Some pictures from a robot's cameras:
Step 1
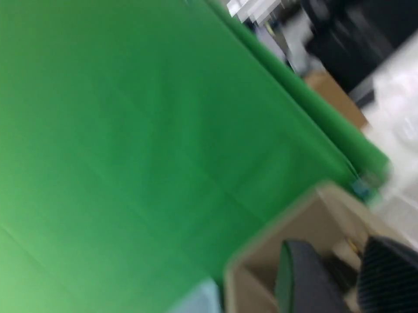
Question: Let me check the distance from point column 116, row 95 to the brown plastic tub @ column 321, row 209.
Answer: Point column 116, row 95 and the brown plastic tub @ column 321, row 209 are 36.7 cm apart.

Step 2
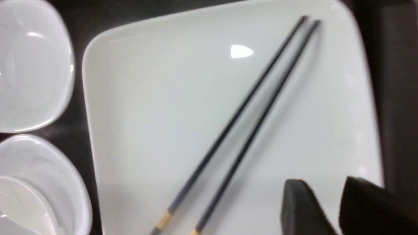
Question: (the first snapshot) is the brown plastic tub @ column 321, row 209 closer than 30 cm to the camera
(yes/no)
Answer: No

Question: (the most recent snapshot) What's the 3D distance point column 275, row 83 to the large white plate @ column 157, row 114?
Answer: The distance of point column 275, row 83 from the large white plate @ column 157, row 114 is about 11.0 cm.

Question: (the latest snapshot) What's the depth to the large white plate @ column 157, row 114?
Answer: Seen from the camera, the large white plate @ column 157, row 114 lies at a depth of 27.4 cm.

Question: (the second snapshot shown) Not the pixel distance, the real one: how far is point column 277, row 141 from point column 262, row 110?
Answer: From point column 277, row 141 to point column 262, row 110 it is 3.0 cm.

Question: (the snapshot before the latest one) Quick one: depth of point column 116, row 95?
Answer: Judging by eye, point column 116, row 95 is 58.7 cm from the camera.

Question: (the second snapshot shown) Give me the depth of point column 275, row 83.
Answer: Looking through the camera, point column 275, row 83 is about 25.2 cm away.

